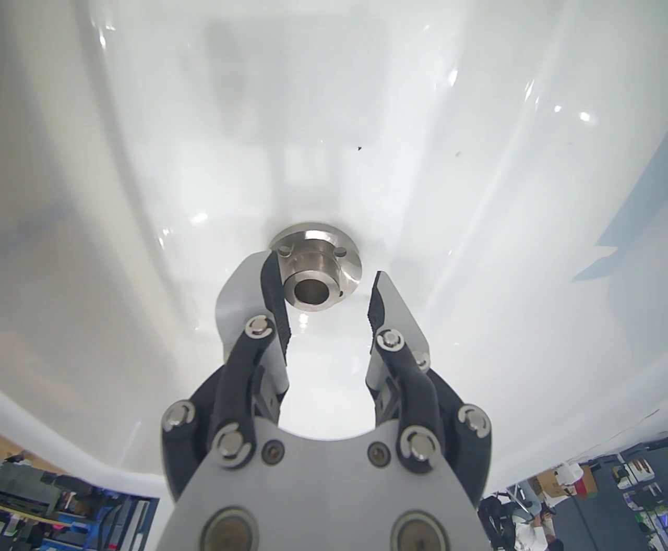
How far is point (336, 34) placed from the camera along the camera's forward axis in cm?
8.4

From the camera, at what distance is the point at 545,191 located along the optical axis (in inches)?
4.70

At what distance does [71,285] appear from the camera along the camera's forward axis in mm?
121

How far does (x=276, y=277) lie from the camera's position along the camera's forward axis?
11.5 cm

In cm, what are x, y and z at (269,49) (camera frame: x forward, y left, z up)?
(8.7, 2.1, 8.4)

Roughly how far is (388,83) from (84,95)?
0.401 feet

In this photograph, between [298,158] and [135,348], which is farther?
[135,348]

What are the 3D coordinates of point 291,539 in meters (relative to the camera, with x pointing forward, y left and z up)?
(0.046, 0.007, -0.051)

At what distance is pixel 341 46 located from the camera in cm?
8.7

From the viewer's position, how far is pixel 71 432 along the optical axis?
0.319 ft

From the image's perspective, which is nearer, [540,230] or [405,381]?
[405,381]

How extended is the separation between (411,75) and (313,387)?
239 mm

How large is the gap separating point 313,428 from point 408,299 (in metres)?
0.23

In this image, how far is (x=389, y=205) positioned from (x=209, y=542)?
0.436 feet

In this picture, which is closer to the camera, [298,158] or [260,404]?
[260,404]

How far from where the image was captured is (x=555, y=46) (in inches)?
3.29

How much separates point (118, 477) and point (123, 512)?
207.89 inches

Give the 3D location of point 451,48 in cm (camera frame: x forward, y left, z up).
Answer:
(8.6, -4.6, 8.6)

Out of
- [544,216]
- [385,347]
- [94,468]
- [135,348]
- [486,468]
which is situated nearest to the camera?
[486,468]

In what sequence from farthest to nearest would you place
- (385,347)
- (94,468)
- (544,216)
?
1. (544,216)
2. (94,468)
3. (385,347)

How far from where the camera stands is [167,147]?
0.349ft

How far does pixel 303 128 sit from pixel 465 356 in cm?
21.2

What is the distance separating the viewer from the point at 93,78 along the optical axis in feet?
0.29
